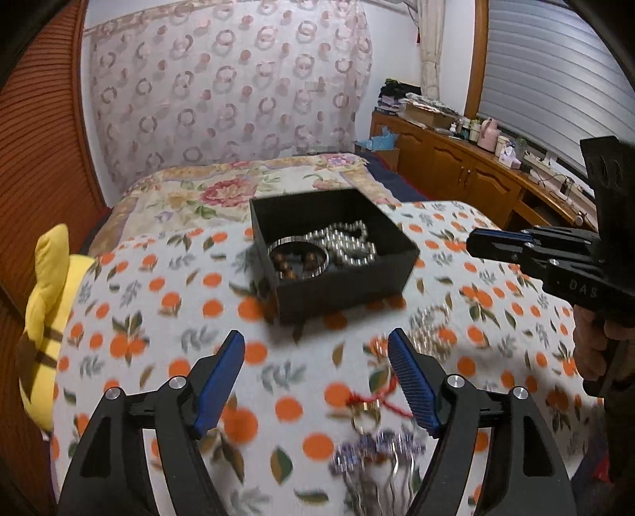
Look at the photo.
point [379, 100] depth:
180.5 cm
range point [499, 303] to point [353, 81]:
212.8 cm
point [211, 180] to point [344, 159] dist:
75.4 cm
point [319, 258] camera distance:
24.0 cm
